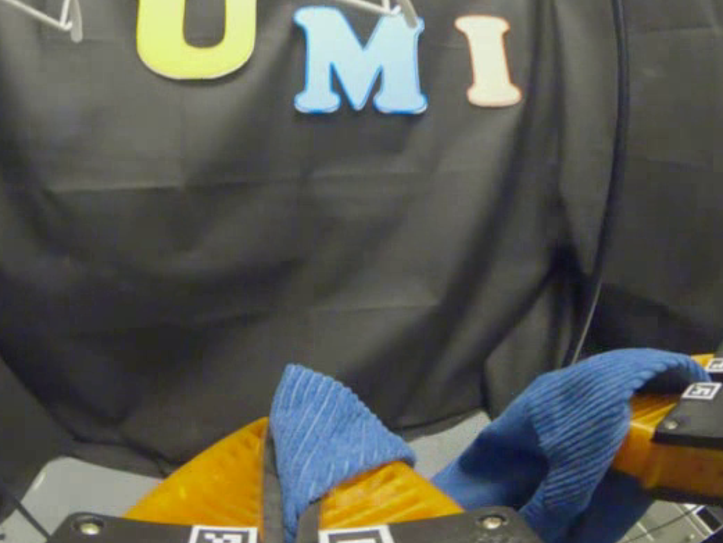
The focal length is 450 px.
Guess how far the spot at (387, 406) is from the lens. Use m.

1.351 metres.

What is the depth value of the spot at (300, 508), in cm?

9.4 centimetres.

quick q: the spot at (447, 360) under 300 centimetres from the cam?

Yes.

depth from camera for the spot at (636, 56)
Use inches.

37.4 inches.

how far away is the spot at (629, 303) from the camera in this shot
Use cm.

111.6 centimetres.

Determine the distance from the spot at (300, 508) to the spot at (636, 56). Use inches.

54.3 inches.

